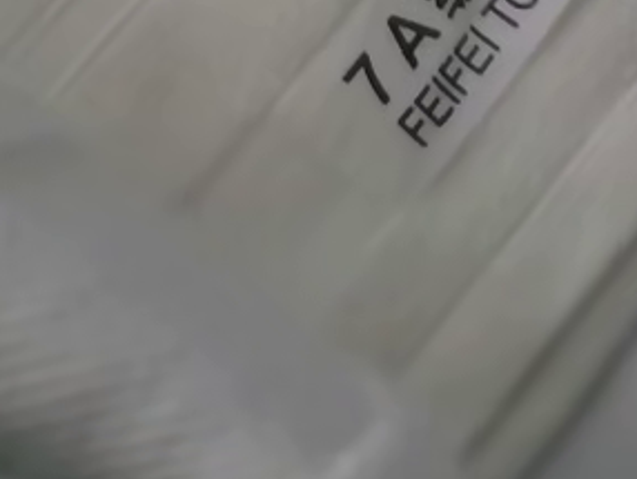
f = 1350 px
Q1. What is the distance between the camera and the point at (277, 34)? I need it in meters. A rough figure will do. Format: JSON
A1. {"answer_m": 0.23}

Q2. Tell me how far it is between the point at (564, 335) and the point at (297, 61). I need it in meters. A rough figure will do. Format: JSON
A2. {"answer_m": 0.07}

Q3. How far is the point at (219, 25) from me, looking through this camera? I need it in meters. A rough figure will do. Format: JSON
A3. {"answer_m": 0.23}

